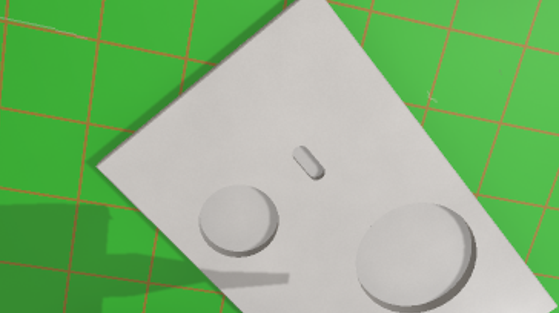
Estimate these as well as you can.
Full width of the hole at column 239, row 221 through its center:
30 mm
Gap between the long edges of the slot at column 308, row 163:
6 mm
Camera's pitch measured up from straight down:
19°
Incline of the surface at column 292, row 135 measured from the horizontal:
0°
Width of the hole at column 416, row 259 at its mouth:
50 mm
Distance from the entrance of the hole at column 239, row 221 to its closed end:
5 mm
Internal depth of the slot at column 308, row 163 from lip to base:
3 mm
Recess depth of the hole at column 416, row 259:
5 mm
